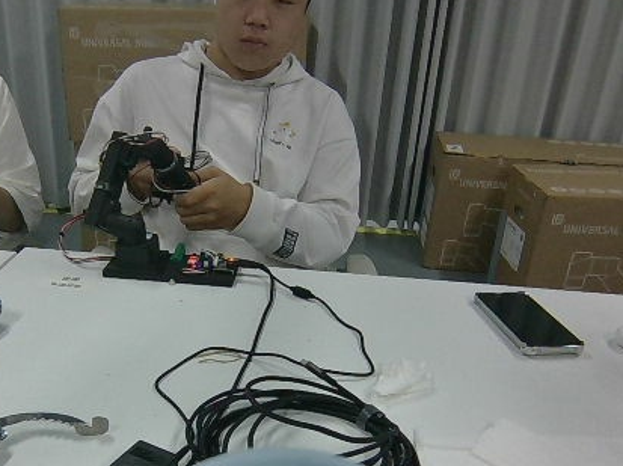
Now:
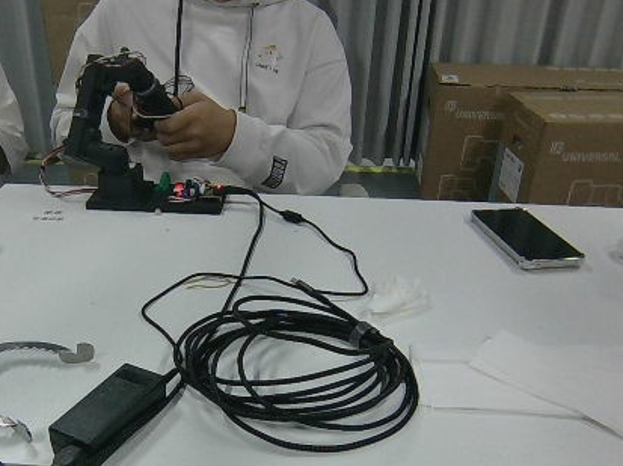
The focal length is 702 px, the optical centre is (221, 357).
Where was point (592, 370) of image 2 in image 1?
[590, 462]
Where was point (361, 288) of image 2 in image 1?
[367, 369]
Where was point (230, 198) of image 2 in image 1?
[242, 271]
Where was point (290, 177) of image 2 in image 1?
[300, 248]
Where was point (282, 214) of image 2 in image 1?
[292, 290]
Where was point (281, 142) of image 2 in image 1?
[293, 215]
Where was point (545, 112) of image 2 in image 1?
[546, 185]
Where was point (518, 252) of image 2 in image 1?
[520, 337]
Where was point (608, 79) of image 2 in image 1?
[608, 154]
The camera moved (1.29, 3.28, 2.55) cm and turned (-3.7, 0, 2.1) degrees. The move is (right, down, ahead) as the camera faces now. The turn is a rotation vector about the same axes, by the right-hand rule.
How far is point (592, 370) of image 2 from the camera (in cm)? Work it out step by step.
Match in image 1: (590, 462)
Lens distortion: small
Corrected for the turn = (590, 462) rotated by (3.7, 0, -2.1) degrees = (590, 403)
Disparity in y = 403 − 370 = 33 px
Pixels from centre = 403 − 357 = 46 px
Depth = (focal length × move down − pixels from centre × move ahead) ÷ disparity = (702 × 3.28 − 46 × 2.55) ÷ 33 = (2302.56 − 117.3) ÷ 33 = 2185.26 ÷ 33 = 66.2 cm
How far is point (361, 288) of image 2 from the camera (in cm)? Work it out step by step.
Match in image 1: (367, 369)
Lens distortion: small
Corrected for the turn = (367, 369) rotated by (3.7, 0, -2.1) degrees = (367, 318)
Disparity in y = 318 − 288 = 30 px
Pixels from centre = 318 − 357 = -39 px
Depth = (focal length × move down − pixels from centre × move ahead) ÷ disparity = (702 × 3.28 − (-39) × 2.55) ÷ 30 = (2302.56 − (-99.45)) ÷ 30 = 2402.01 ÷ 30 = 80.1 cm
